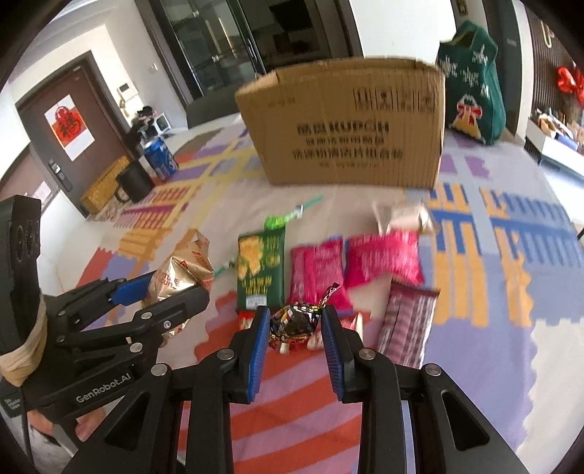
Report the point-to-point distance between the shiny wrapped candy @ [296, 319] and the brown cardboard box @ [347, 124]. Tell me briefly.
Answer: ~7.9 inches
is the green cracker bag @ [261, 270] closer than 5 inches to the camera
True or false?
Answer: False
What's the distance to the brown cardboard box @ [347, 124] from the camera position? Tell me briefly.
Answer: 8.1 inches, roughly.
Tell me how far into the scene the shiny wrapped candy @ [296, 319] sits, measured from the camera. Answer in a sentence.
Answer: The depth is 4.4 inches.
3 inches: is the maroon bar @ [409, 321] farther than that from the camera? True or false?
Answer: True
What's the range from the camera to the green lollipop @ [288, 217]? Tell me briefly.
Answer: 9.9 inches.
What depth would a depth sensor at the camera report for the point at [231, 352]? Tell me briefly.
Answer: Somewhere near 3.0 inches.
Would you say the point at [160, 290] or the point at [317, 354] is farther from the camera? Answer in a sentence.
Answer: It would be the point at [317, 354].
